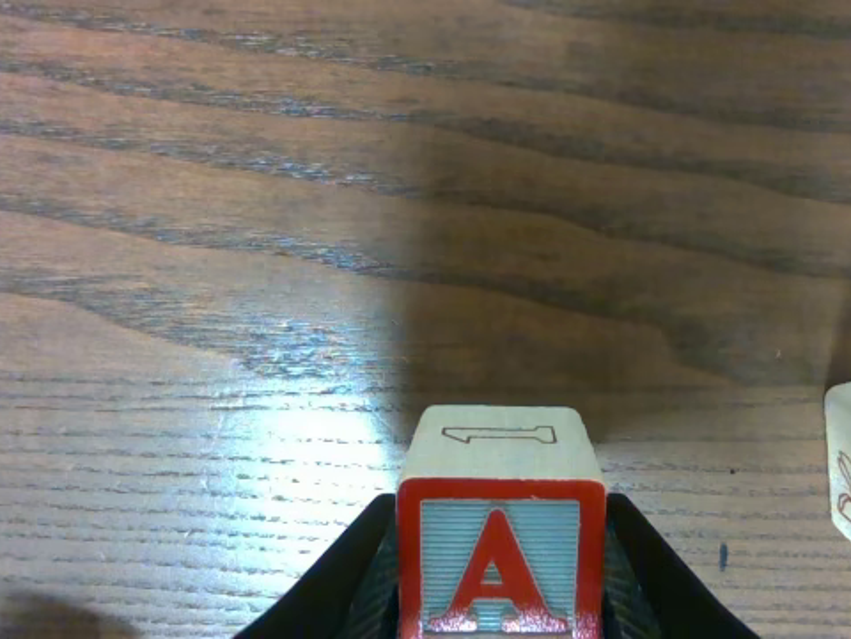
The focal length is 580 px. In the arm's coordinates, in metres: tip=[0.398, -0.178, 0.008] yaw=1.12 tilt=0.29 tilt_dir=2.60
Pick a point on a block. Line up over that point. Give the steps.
Block: pixel (500, 494)
Where the gripper would land: (488, 523)
Gap right in the picture: about 0.002 m
Gap up in the picture: about 0.012 m
Picture right, in the arm's axes = (cos(yaw), sin(yaw)) = (cos(1.12), sin(1.12)) = (0.436, 0.900)
Picture up, in the arm's axes = (-sin(yaw), cos(yaw)) = (-0.900, 0.436)
Move = gap right * picture right + gap up * picture up = 0.002 * (0.436, 0.900) + 0.012 * (-0.900, 0.436) = (-0.010, 0.007) m
Goal = tip + move = (0.398, -0.178) + (-0.010, 0.007) = (0.388, -0.171) m
Length of the move = sqrt((-0.010)^2 + 0.007^2) = 0.012 m
Lined up already (within 0.02 m)? 0.012 < 0.02, so yes
